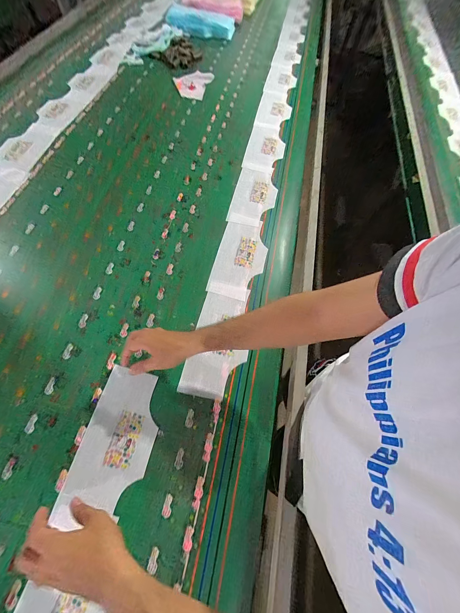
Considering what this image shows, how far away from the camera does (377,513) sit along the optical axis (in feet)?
0.76

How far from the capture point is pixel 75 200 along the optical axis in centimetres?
77.4

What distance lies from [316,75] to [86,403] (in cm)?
157.3

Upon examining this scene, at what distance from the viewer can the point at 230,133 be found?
3.260 ft

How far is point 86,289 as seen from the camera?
0.64 metres

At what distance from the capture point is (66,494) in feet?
1.48

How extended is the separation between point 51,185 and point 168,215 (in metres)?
0.39

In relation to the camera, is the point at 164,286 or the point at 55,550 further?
the point at 164,286

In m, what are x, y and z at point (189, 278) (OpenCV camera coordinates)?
(-0.110, -0.077, 0.679)

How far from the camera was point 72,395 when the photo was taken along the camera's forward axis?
0.54 metres

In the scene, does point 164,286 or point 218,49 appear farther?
point 218,49

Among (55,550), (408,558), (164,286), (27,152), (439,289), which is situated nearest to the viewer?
(408,558)

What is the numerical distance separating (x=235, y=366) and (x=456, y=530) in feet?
1.45

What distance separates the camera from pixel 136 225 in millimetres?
743

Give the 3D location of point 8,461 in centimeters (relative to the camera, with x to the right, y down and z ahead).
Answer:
(-41.8, 29.3, 47.3)

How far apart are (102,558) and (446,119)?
181.5 centimetres

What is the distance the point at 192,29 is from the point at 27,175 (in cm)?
132.2

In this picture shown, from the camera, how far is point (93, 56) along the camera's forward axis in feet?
3.87

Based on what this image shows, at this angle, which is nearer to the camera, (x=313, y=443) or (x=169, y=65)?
(x=313, y=443)

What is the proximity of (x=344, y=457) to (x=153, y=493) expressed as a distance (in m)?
0.37

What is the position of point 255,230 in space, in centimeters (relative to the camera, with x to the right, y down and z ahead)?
(8.0, -23.4, 77.5)

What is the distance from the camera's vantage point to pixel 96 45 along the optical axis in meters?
1.24

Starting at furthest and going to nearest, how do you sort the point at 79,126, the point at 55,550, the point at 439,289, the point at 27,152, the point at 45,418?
the point at 79,126
the point at 27,152
the point at 45,418
the point at 55,550
the point at 439,289
